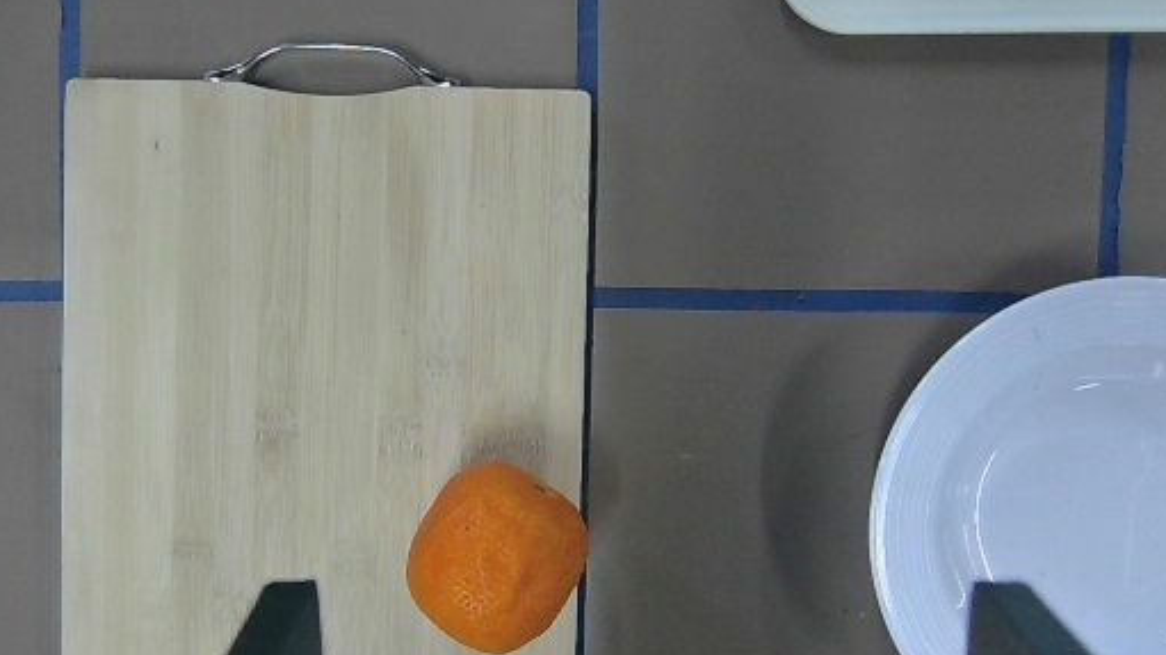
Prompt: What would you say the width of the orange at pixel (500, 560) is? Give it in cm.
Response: 6.8 cm

